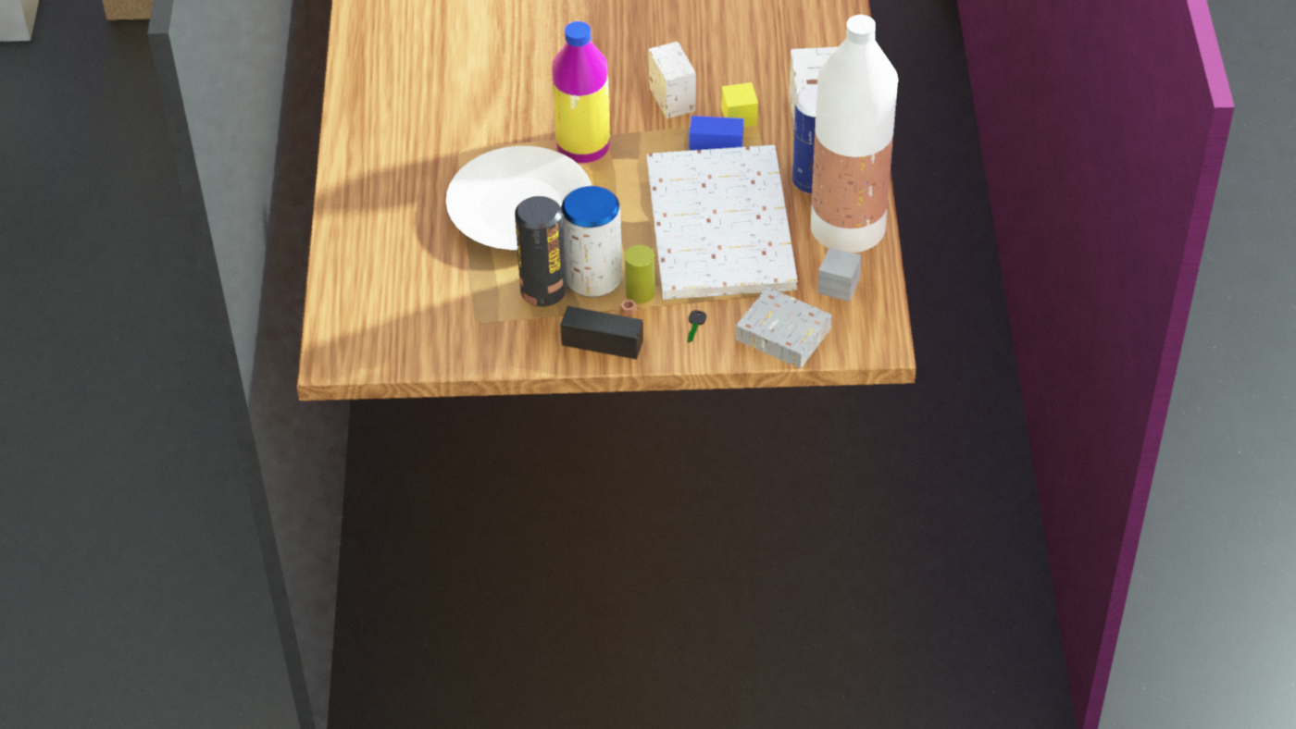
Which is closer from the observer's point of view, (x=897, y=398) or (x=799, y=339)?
(x=799, y=339)

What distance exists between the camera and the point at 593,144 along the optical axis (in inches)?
117.22

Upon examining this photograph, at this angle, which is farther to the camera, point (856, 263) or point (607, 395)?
point (607, 395)

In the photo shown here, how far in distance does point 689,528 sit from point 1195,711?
0.759 meters

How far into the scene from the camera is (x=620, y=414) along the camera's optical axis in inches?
147.76

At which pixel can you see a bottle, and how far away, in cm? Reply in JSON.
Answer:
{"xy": [580, 97], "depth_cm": 291.6}

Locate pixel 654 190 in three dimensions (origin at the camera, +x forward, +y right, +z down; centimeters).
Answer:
(294.3, 0.8, -20.7)

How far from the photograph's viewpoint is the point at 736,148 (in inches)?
117.63

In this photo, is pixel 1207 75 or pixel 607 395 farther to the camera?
pixel 607 395

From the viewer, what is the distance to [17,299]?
12.895 ft

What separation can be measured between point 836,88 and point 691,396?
44.16 inches

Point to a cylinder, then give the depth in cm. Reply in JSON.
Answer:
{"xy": [640, 274], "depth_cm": 280.5}

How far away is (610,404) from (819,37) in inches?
32.74

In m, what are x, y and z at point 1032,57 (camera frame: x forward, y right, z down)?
(3.575, 0.554, -0.442)

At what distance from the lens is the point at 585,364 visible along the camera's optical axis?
109.58 inches

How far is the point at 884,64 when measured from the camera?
271.9 cm

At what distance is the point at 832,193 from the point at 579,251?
29.7cm

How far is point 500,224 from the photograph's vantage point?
292.4cm

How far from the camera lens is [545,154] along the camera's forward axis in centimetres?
298.0
